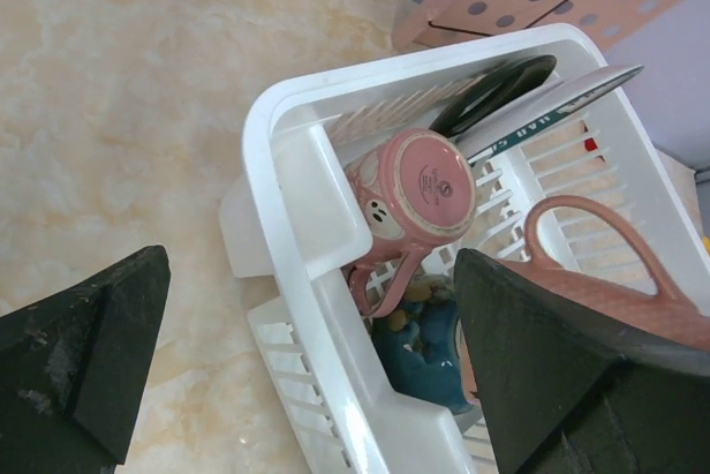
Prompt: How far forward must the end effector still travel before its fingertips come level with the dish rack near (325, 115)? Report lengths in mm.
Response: 178 mm along the approach axis.

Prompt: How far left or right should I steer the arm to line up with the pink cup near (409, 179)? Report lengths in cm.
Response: Approximately 6.9 cm to the right.

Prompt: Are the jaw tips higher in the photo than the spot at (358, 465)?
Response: Yes.

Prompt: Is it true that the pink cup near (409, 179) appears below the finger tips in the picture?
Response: No.

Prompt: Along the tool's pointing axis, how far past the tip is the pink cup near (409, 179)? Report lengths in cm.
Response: Roughly 14.7 cm ahead of the tips.

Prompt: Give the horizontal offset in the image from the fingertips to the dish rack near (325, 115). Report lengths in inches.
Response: About 0.5 in to the right.

